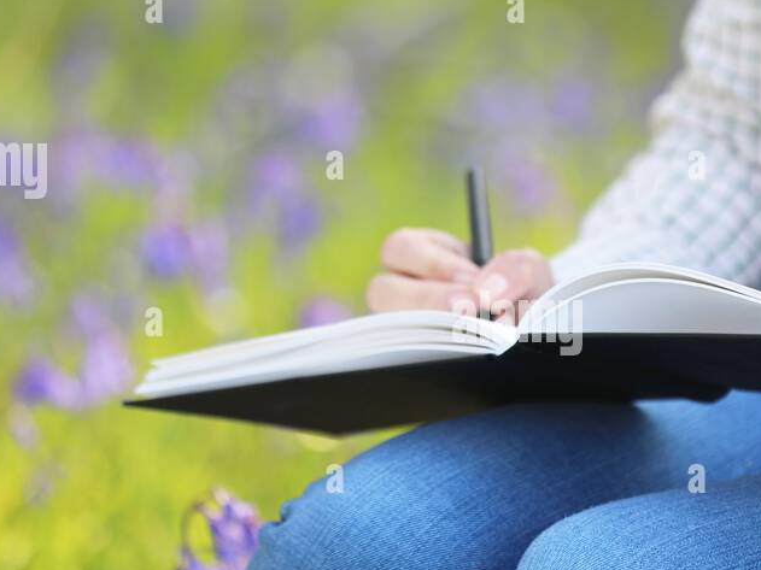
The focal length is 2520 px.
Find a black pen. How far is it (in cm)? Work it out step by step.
Pixel: (479, 218)
Edges: (474, 168), (481, 266)
Size in pixels = √((481 - 474)² + (266 - 168)²) = 98 px
Real size ≈ 4.9 cm
Depth = focal length × real size / size in pixels = 2520 × 4.9 / 98 = 126.0 cm
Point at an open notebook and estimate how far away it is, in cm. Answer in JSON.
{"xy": [555, 357], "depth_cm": 107.5}
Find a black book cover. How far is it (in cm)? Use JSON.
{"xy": [591, 376], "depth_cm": 114.0}
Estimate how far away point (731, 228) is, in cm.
133.8
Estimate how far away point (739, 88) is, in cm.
137.0
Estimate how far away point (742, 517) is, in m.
1.069
